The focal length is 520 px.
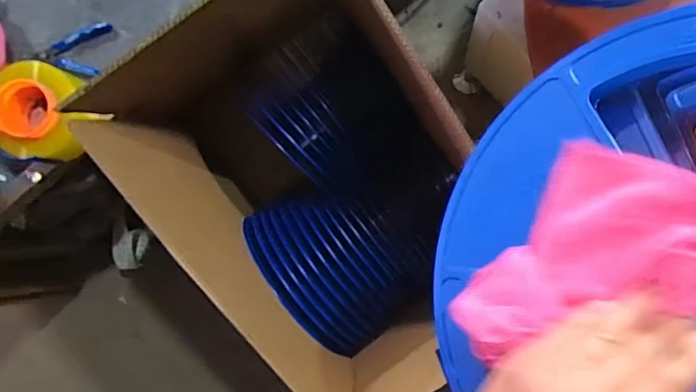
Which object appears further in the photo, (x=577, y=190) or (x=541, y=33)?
(x=541, y=33)

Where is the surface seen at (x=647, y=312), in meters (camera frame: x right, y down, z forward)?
(0.161, 0.062, 0.254)

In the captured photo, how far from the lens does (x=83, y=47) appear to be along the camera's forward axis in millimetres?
806

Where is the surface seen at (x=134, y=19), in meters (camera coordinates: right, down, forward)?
(-0.297, -0.249, 0.807)

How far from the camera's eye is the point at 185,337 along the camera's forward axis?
1.466 metres

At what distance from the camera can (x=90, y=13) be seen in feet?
2.649

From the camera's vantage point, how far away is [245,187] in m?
1.064

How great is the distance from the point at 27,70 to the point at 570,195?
30.91 inches

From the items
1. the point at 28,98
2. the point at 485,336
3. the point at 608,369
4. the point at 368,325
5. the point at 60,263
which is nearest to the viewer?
the point at 608,369

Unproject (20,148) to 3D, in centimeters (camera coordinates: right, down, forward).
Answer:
(-42.5, -5.9, 75.5)

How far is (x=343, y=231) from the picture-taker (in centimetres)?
86.2

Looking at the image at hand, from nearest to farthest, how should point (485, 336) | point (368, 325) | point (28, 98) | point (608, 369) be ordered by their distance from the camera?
point (608, 369) → point (485, 336) → point (28, 98) → point (368, 325)

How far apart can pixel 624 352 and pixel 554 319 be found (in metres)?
0.050

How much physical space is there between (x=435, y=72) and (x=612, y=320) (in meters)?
1.043

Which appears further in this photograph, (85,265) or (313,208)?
(85,265)

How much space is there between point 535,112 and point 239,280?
1.774ft

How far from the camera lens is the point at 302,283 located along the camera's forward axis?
852 millimetres

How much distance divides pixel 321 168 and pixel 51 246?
56.0 cm

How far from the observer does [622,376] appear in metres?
0.233

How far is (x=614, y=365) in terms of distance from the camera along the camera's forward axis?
23.6 cm

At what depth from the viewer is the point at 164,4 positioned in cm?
80.3

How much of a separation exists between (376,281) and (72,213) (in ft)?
1.868
